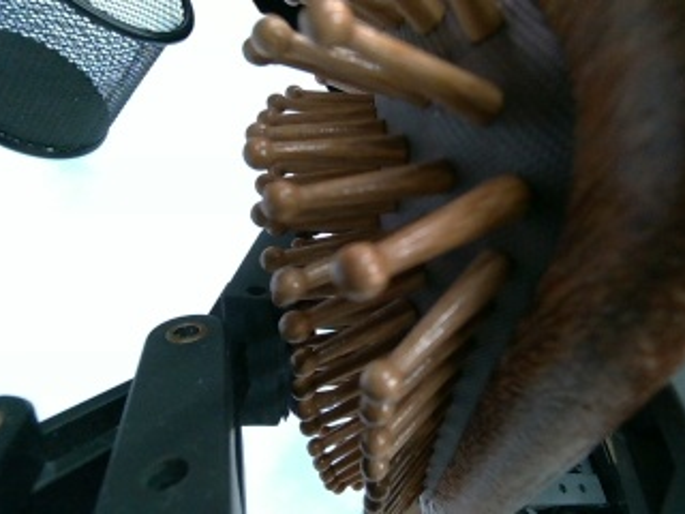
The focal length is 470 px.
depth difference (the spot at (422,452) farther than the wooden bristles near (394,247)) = 34 millimeters
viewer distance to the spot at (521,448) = 65 millimeters
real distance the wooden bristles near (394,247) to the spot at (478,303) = 17 millimeters
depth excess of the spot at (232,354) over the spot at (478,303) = 23 millimeters
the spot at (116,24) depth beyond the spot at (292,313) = 128 millimeters
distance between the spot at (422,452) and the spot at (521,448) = 25 millimeters
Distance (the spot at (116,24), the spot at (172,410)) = 201 millimeters
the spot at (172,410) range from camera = 62 millimeters
